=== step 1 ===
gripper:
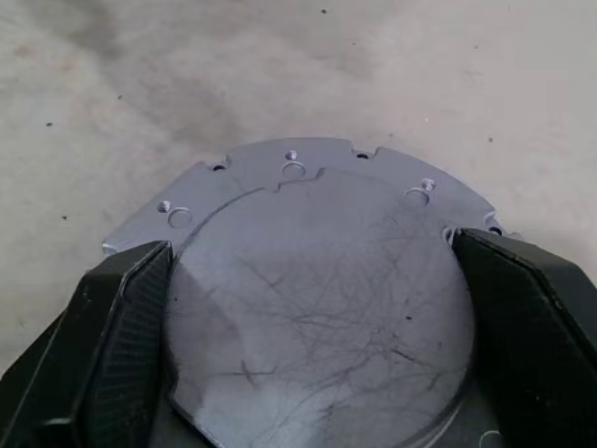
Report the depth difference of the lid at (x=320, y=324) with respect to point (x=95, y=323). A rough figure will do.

The lid at (x=320, y=324) sits deeper in the scene than point (x=95, y=323), by 2 cm.

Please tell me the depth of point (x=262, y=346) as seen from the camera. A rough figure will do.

Point (x=262, y=346) sits 9 cm from the camera.

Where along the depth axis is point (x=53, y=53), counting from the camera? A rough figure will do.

The camera sees point (x=53, y=53) at a depth of 19 cm.

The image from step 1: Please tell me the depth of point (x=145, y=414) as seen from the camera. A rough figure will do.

From where the picture was taken, point (x=145, y=414) is about 8 cm away.

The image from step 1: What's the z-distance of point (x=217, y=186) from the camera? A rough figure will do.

Judging by eye, point (x=217, y=186) is 11 cm from the camera.

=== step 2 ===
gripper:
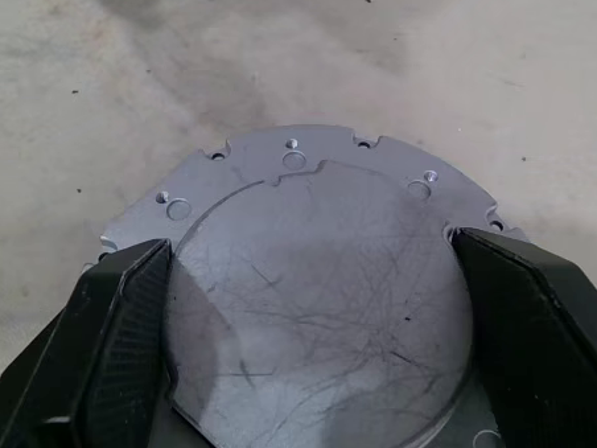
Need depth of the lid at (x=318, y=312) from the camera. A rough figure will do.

The scene depth at the lid at (x=318, y=312) is 9 cm.

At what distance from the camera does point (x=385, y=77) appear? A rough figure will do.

Point (x=385, y=77) lies at roughly 18 cm from the camera.

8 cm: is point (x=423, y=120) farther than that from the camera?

yes

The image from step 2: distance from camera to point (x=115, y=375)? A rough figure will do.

From the lens, point (x=115, y=375) is about 7 cm away.

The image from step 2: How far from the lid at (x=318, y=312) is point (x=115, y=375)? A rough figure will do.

The 3D distance between point (x=115, y=375) and the lid at (x=318, y=312) comes to 4 cm.

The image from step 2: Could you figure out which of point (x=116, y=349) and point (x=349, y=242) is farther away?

Of point (x=116, y=349) and point (x=349, y=242), the more remote from the camera is point (x=349, y=242).

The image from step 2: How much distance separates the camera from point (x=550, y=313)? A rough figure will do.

Point (x=550, y=313) appears at a camera distance of 7 cm.

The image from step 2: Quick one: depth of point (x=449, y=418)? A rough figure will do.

Looking through the camera, point (x=449, y=418) is about 9 cm away.

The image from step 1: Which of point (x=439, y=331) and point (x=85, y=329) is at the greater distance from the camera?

From the camera's viewpoint, the farther of point (x=439, y=331) and point (x=85, y=329) is point (x=439, y=331).

